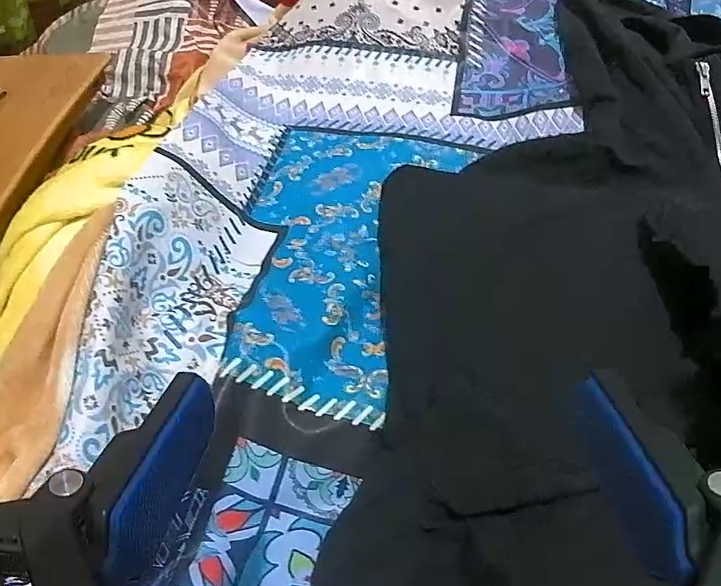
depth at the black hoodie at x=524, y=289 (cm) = 27.1
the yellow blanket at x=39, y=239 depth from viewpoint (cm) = 27.4
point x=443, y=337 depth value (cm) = 26.4
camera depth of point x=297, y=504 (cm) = 24.5
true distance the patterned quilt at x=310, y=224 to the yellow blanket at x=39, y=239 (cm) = 19.0
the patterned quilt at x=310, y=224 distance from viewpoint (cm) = 35.7
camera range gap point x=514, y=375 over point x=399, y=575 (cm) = 4.7
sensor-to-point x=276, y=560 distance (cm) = 22.9
